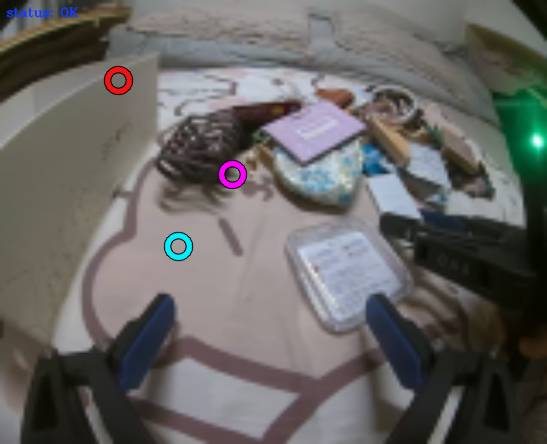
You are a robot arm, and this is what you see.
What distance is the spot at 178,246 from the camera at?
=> Around 15.0 cm.
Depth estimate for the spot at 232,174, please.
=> The camera is 21.4 cm from the spot at 232,174.
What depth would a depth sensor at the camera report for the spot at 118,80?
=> I'd estimate 14.0 cm.
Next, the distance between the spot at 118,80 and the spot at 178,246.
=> It comes to 15.9 cm.
